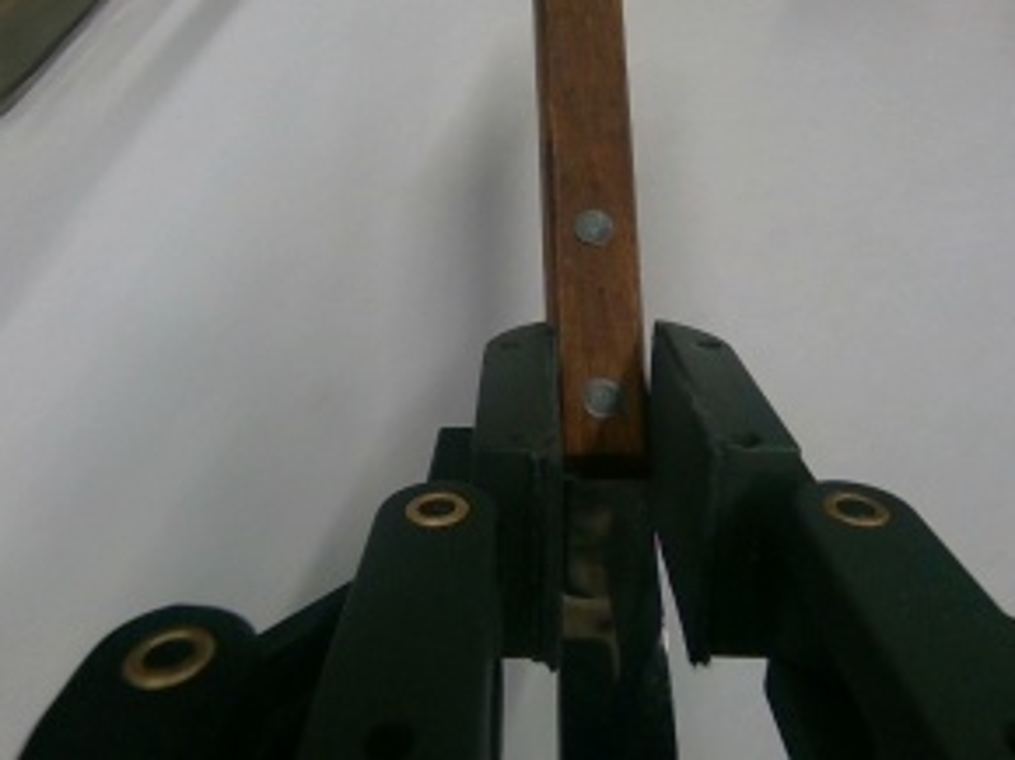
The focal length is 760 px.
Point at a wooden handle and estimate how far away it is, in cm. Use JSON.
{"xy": [589, 250], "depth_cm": 10.0}
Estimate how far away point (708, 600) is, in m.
0.074
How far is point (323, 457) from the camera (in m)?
0.142
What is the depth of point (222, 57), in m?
0.185
